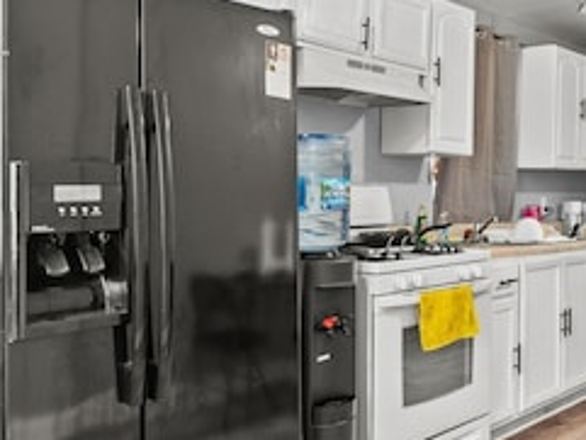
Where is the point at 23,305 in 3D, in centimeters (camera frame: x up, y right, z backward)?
(-19, -60, -180)

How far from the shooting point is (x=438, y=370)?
3.06m

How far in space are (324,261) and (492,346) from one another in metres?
1.34

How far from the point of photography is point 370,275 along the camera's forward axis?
2794mm

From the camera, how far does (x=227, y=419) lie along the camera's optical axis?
7.15ft

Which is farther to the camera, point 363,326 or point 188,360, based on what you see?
point 363,326

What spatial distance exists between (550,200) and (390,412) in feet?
9.77

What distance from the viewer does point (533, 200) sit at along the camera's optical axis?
510 centimetres

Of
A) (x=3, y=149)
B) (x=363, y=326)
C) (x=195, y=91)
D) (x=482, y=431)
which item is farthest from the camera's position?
(x=482, y=431)

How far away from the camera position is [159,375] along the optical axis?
6.45ft

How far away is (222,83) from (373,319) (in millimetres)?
1092

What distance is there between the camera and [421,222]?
3635 mm

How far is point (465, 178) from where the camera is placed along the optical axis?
4.23 meters

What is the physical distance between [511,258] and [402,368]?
1.05 metres

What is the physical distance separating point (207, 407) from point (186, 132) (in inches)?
29.9

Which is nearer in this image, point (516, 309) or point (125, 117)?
point (125, 117)

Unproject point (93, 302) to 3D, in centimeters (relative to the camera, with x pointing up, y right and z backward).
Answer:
(-20, -48, -192)

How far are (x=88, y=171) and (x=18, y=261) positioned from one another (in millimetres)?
264

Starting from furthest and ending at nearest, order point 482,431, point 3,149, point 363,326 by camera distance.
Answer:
1. point 482,431
2. point 363,326
3. point 3,149

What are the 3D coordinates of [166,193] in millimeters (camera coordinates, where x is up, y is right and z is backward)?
(68, -312, -1973)

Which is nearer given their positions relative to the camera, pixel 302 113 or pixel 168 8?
pixel 168 8

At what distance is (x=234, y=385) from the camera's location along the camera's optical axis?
2.20 m

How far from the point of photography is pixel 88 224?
1.87 meters
